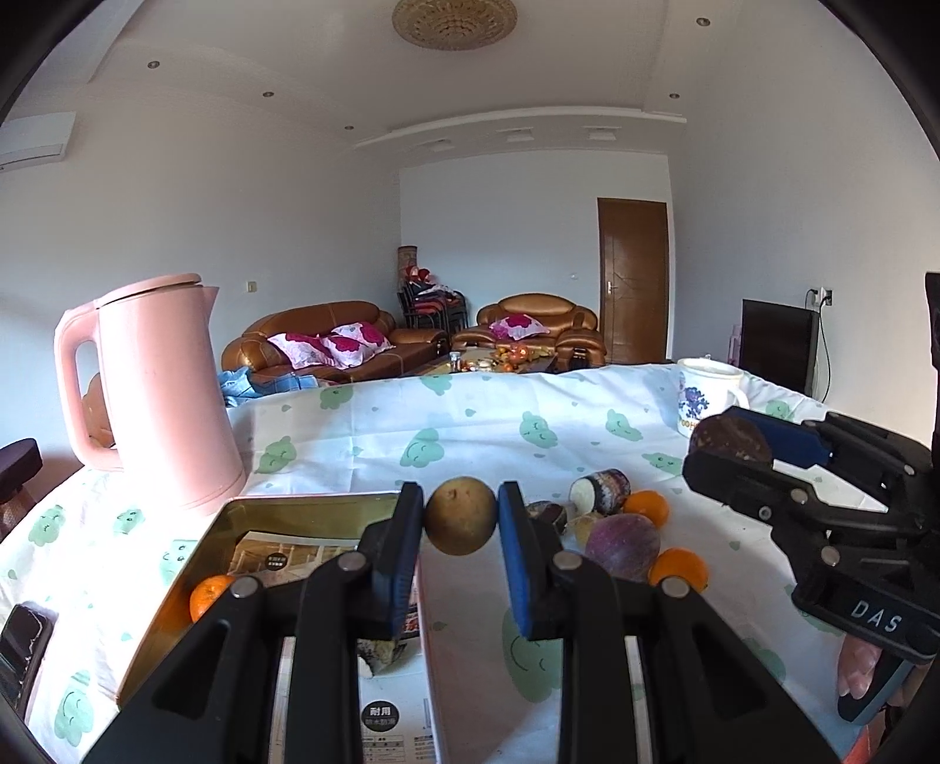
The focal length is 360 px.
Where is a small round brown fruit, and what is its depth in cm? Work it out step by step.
Position in the image: (460, 516)
Edges: (460, 476), (460, 556)
Apparent size = 556 - 476 = 80 px
Physical size ~ 2.7 cm
Distance from the camera = focal length * physical size / apparent size = 360 * 2.7 / 80 = 12.2 cm
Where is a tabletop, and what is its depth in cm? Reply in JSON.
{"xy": [470, 424], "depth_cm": 44.8}
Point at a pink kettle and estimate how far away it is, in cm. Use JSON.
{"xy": [159, 394], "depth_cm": 23.7}
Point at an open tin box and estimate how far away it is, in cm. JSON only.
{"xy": [306, 507], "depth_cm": 24.5}
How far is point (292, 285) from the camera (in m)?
2.915
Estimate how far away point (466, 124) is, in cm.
304.1
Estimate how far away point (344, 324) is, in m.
3.184
